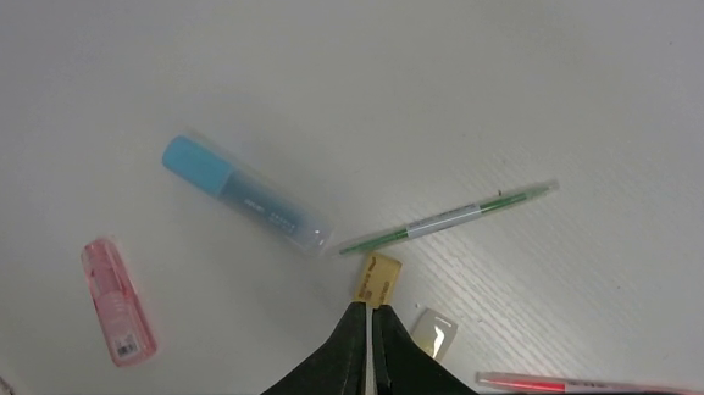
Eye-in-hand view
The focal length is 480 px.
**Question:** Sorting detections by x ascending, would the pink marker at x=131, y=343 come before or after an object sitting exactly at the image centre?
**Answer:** before

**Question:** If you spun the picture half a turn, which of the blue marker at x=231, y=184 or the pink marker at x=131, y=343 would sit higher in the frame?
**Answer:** the pink marker

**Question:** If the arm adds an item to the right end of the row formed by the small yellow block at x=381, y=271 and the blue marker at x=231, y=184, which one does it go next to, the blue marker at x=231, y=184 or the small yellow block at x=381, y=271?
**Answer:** the small yellow block

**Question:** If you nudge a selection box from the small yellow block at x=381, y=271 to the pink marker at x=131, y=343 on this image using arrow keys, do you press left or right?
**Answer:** left

